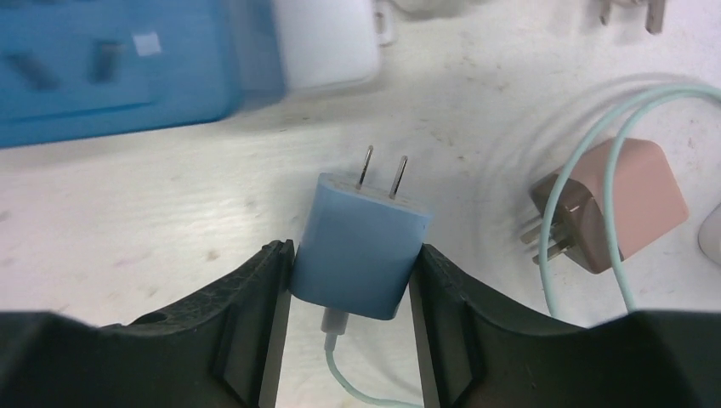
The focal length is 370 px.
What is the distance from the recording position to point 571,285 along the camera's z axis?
18.3cm

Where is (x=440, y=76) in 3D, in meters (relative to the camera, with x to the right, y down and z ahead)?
(0.034, -0.053, 0.152)

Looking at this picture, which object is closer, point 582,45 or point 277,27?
point 277,27

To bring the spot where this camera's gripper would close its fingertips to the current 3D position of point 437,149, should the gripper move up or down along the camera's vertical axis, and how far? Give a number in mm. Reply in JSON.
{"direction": "up", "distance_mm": 42}

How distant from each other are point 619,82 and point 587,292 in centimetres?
10.1

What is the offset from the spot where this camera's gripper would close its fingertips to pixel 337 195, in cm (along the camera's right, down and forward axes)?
(-0.4, -2.1, -2.5)

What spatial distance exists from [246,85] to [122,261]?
0.14 metres

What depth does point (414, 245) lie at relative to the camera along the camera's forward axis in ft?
0.42

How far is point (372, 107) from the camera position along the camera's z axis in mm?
155

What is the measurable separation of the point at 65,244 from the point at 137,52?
14.8 centimetres

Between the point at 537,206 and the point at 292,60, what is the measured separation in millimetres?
124

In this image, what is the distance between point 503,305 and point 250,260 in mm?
76

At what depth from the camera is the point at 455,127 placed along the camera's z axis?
0.16 m

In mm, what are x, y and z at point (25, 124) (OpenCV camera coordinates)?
(-62, -15, 68)

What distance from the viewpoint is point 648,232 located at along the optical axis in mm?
148

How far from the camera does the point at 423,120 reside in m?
0.16

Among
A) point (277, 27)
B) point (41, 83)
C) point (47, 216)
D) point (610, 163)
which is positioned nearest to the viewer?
point (41, 83)

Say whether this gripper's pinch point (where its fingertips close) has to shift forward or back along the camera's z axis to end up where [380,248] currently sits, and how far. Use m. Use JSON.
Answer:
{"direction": "back", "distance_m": 0.021}

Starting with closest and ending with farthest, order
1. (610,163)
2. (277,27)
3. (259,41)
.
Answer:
(259,41) → (277,27) → (610,163)

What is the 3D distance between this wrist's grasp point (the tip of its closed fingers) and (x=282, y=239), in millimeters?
38

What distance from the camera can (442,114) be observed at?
15.7 centimetres

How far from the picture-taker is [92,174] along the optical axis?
0.16m

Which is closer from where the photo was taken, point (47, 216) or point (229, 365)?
point (229, 365)

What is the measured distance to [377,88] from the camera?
0.15 meters

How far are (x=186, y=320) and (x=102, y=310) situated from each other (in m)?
0.15

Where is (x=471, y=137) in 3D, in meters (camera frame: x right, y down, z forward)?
(0.049, -0.029, 0.160)

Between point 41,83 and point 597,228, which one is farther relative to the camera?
point 597,228
